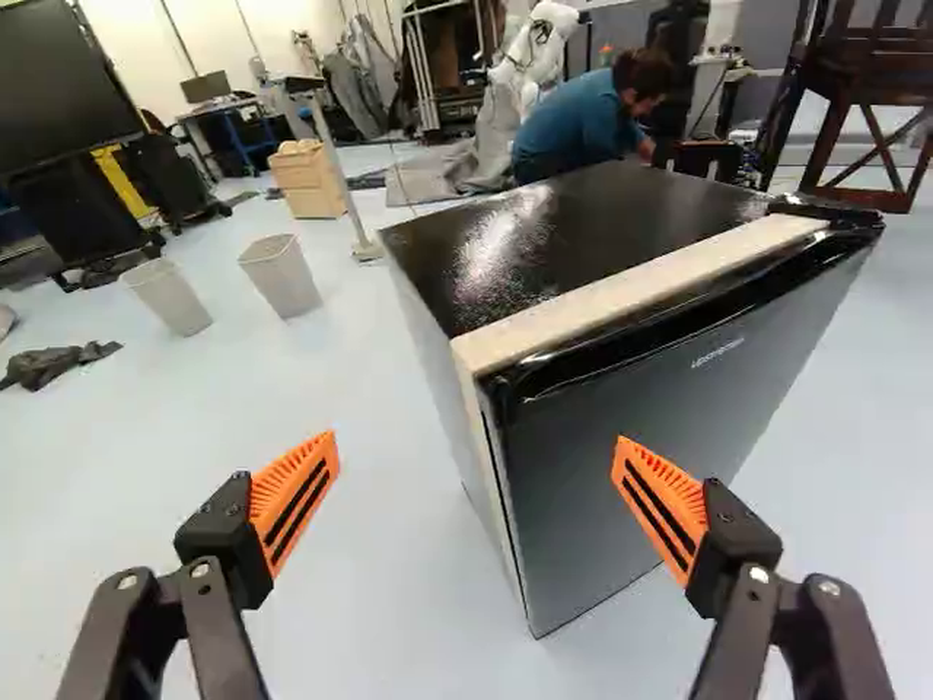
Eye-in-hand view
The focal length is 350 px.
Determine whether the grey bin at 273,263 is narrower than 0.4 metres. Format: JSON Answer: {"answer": true}
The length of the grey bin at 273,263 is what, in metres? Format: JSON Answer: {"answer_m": 0.43}
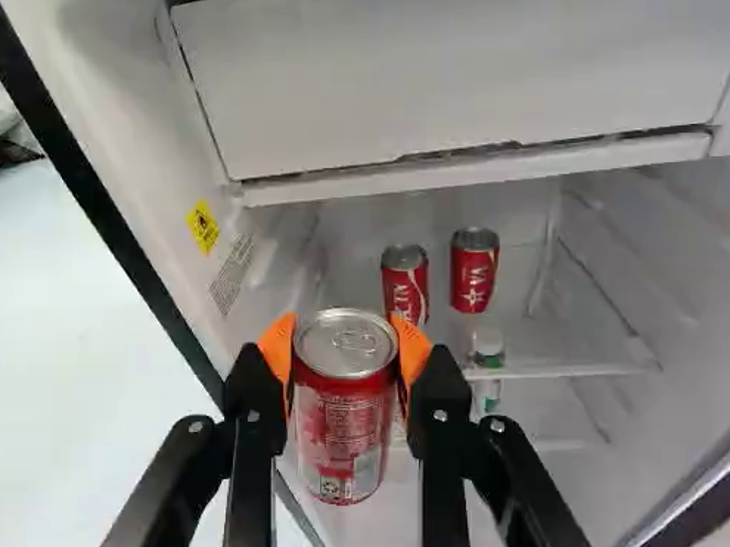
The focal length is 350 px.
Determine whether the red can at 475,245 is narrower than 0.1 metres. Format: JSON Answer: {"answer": true}
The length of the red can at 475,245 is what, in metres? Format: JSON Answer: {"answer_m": 0.11}
